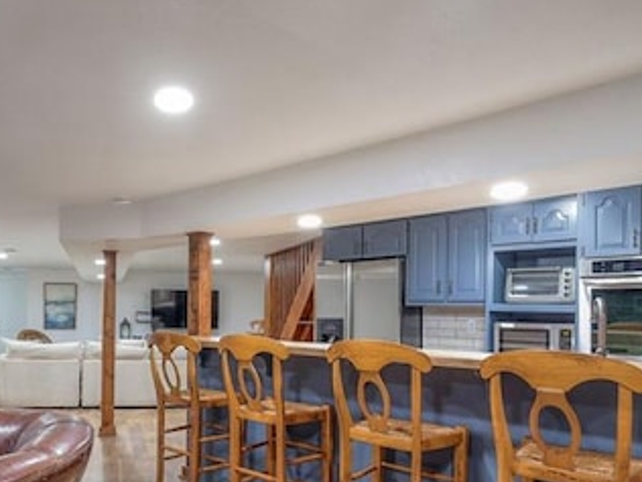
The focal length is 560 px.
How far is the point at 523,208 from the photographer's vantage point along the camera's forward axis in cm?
440

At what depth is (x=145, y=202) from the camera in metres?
4.67

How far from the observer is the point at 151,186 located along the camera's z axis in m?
4.09

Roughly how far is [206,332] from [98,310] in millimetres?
6872

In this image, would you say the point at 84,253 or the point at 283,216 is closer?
the point at 283,216

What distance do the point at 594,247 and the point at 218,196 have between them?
2499 millimetres

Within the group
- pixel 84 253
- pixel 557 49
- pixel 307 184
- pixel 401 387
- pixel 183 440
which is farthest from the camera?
pixel 84 253

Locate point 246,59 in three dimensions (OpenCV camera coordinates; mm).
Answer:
(-290, -650, 2137)

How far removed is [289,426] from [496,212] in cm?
232

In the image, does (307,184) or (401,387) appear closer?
(401,387)

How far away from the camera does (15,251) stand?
734 cm

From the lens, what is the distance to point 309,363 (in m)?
3.21

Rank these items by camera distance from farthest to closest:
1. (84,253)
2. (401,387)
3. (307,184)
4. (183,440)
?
(84,253), (183,440), (307,184), (401,387)

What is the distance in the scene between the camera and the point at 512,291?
4.39 metres

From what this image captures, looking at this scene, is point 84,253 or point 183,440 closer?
point 183,440

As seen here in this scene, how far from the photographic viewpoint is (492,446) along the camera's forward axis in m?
2.52

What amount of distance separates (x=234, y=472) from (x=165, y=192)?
231 centimetres

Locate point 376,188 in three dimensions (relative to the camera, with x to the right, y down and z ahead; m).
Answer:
(0.28, -0.28, 3.34)

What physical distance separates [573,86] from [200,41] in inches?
62.4

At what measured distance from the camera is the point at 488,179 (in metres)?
2.99

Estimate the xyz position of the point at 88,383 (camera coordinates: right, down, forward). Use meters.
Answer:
(-2.85, 1.73, 6.36)

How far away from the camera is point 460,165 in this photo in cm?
305

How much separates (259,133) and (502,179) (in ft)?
3.93
